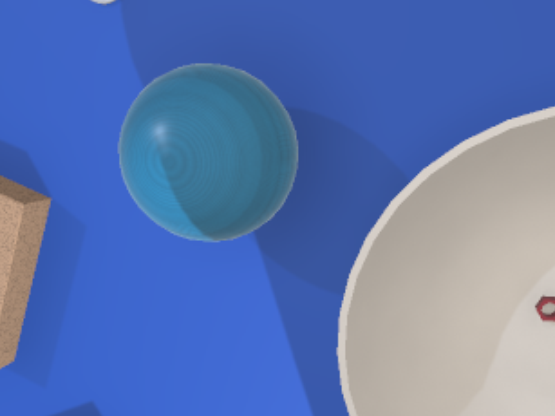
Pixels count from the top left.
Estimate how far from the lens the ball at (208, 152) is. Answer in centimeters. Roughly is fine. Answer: That's 21 cm.
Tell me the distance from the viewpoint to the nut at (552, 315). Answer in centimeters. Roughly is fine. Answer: 24 cm.
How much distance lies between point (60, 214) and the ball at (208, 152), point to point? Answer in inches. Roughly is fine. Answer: My estimate is 6 in.
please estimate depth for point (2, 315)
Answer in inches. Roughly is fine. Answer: I'd say 13 in.
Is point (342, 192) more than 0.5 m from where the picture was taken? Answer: no
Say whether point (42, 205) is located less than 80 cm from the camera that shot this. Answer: yes
